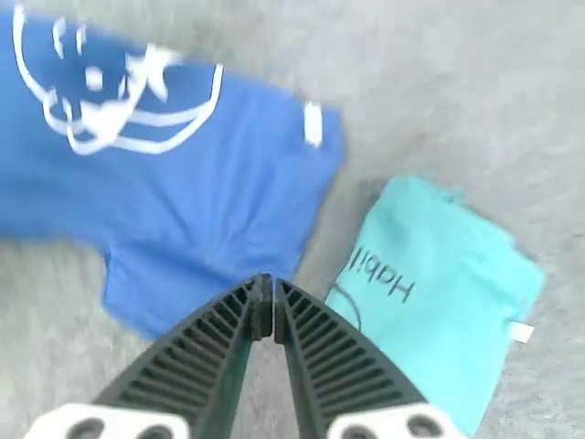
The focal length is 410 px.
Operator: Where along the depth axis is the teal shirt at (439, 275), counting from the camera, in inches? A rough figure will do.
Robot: 13 inches.
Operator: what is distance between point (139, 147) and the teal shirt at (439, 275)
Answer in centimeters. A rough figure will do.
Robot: It comes to 25 centimeters.
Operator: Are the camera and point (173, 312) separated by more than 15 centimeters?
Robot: yes
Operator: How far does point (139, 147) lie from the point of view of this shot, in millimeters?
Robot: 294 millimeters.
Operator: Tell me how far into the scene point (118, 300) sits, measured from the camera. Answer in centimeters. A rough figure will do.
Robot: Looks like 28 centimeters.
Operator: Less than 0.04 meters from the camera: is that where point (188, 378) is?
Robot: no
